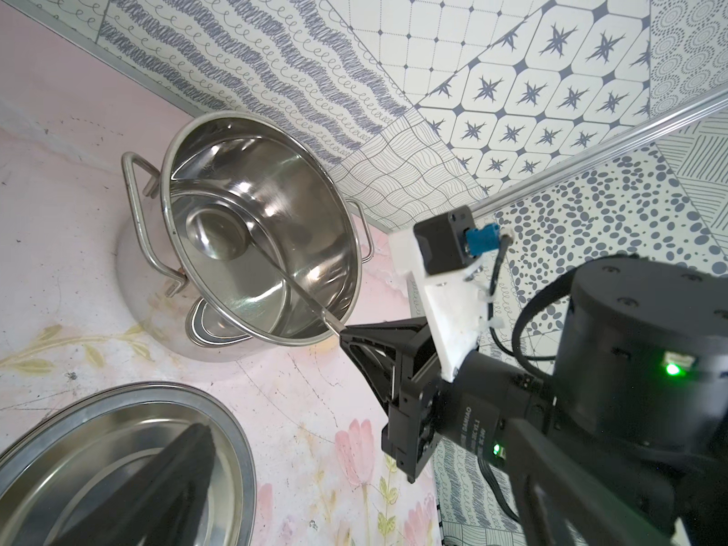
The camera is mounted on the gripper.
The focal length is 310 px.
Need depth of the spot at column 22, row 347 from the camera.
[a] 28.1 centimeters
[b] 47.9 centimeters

[a]

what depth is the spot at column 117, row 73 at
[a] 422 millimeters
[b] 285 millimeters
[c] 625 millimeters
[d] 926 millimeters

[a]

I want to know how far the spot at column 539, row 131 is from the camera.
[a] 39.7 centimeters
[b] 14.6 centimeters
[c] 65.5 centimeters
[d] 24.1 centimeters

[c]

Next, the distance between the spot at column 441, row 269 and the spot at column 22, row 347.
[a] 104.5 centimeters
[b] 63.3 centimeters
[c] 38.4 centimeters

[c]

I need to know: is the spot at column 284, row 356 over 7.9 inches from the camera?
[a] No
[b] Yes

[b]

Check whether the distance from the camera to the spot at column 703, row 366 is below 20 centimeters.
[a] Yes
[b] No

[a]

